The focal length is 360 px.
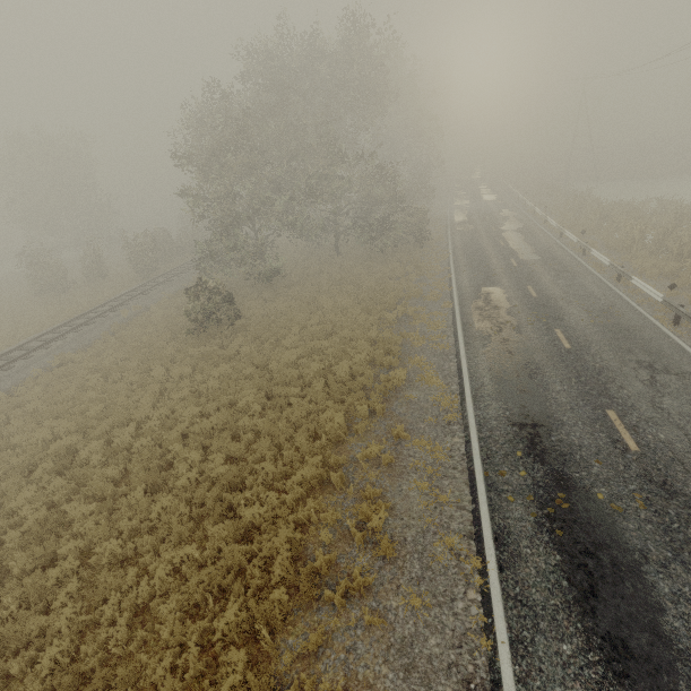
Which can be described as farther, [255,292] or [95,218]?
[95,218]

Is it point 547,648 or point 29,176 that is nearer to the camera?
point 547,648

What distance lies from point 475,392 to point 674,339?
305 inches

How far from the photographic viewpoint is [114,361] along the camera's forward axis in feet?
58.0

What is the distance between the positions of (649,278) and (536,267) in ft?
16.8

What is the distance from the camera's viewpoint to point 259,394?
13.2 m

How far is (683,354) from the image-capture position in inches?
479

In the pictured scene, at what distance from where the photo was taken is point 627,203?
2975 cm

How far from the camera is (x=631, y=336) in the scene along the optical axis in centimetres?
1346

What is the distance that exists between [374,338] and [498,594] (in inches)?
434

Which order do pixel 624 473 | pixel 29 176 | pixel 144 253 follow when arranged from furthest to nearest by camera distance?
pixel 29 176, pixel 144 253, pixel 624 473

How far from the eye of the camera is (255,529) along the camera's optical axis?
28.9ft

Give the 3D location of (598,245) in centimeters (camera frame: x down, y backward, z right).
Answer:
(-658, -2407, 1668)

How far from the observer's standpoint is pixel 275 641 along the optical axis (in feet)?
21.8

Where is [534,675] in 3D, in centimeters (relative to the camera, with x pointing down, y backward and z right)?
(499, -560, 285)

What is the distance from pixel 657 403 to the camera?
1021cm

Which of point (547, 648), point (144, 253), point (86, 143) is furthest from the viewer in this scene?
point (86, 143)

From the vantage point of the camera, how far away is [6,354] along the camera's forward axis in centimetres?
1918

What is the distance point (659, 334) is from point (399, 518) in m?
12.2

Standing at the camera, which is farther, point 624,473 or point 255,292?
point 255,292

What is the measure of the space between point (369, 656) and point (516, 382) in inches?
341
